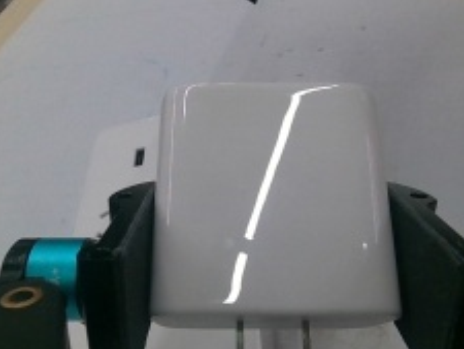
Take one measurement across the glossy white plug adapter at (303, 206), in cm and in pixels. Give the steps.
Real size: about 4.1 cm
Edge pixels: (157, 206), (386, 206)
Size in pixels = 386 - 157 = 229 px
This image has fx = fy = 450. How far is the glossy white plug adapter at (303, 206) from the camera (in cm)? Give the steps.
Depth = focal length * real size / size in pixels = 450 * 4.1 / 229 = 8.1 cm
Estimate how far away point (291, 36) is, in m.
0.314
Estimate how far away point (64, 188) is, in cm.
27.8
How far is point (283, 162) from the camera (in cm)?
8.3
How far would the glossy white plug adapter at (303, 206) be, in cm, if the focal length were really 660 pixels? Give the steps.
Depth = focal length * real size / size in pixels = 660 * 4.1 / 229 = 11.8 cm
